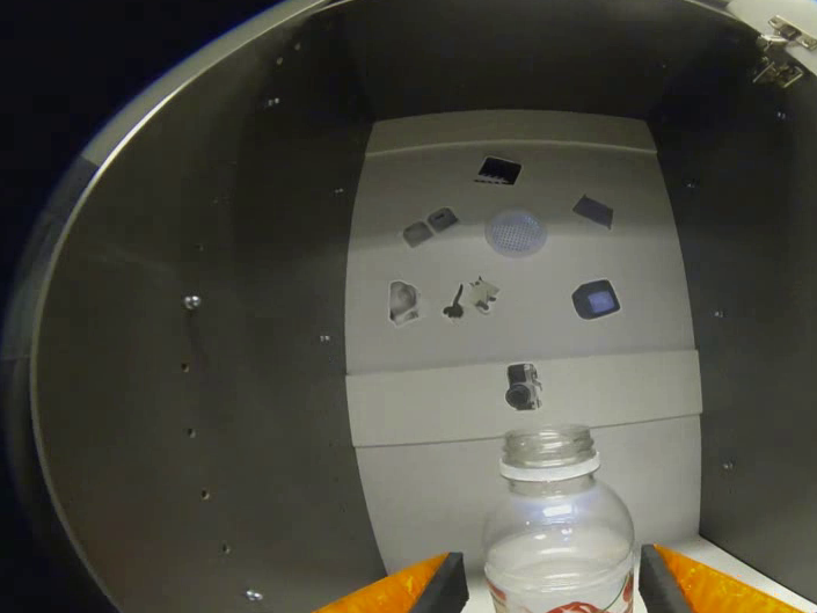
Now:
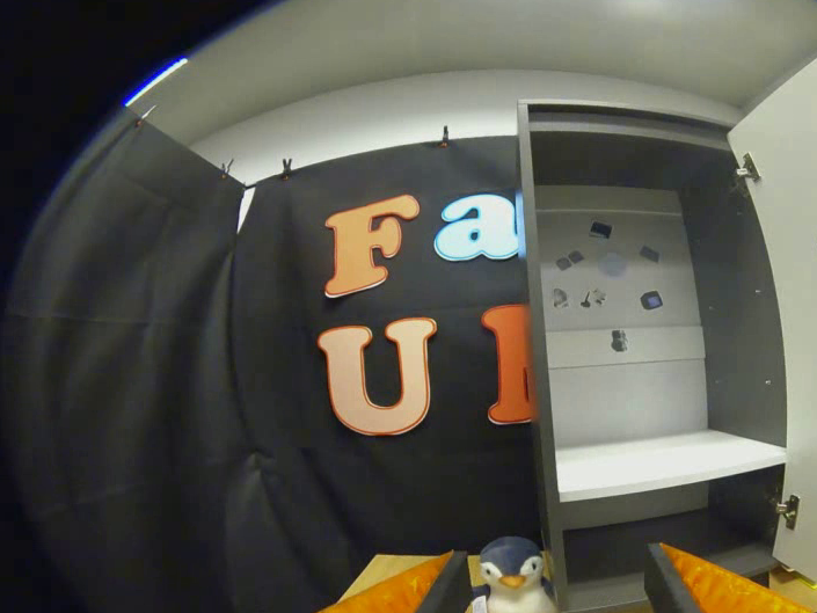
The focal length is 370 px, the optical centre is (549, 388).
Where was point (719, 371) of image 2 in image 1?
[717, 400]
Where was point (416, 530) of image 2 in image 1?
hidden
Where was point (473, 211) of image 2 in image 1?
hidden
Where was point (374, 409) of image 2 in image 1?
hidden
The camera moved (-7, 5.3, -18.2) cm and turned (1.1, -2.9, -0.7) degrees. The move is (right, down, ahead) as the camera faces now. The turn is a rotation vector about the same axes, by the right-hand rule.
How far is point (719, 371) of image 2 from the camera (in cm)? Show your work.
Match in image 1: (717, 400)
Lens distortion: too large to triangulate
Depth ≈ 52.4 cm
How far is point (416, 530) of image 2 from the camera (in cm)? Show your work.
Match in image 1: hidden, so can't triangulate
Depth ≈ 70.8 cm
